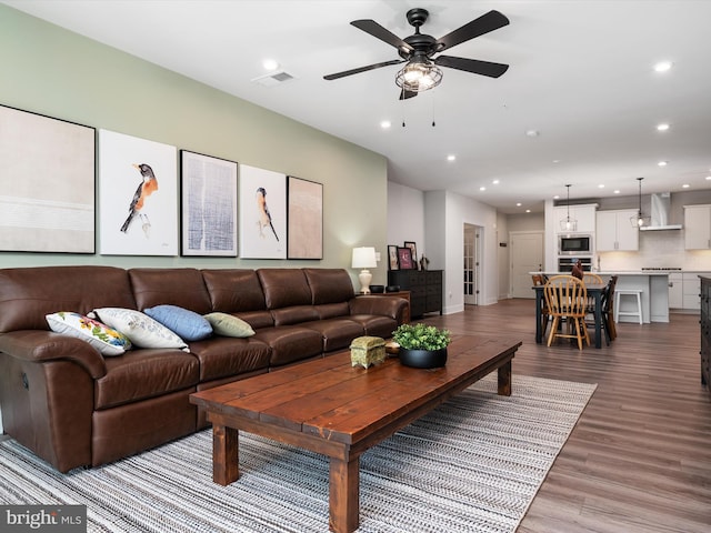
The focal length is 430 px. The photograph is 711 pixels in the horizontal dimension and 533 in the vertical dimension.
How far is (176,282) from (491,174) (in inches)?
242

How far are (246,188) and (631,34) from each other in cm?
345

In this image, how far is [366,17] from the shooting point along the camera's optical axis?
2.92 metres

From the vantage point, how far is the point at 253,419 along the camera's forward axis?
178 centimetres

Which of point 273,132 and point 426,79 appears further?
point 273,132

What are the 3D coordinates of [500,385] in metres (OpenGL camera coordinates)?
(1.12, -0.93, -3.36)

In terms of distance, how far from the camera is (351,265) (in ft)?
19.1

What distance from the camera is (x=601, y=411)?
3023 mm

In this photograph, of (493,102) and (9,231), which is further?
(493,102)

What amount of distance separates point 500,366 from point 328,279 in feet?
7.35

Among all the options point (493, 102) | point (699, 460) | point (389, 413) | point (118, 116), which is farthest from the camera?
point (493, 102)

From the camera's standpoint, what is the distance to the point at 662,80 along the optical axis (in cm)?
389

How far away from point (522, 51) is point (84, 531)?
3.95 metres

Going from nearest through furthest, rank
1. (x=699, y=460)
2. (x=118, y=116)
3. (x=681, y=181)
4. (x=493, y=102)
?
(x=699, y=460), (x=118, y=116), (x=493, y=102), (x=681, y=181)

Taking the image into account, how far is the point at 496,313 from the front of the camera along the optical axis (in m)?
9.20

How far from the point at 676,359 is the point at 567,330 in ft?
5.56

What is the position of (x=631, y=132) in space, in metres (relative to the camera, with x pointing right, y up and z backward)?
(3.42, 1.66, -5.36)

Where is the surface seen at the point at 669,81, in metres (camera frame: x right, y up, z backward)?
(2.83, 1.67, -3.91)

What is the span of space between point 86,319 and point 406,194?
7.33 meters

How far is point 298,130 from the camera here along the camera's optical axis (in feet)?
16.5

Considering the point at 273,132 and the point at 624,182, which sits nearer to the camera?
the point at 273,132

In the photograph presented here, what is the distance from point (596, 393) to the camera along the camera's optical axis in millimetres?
3449

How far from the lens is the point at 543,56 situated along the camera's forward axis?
3.44 m
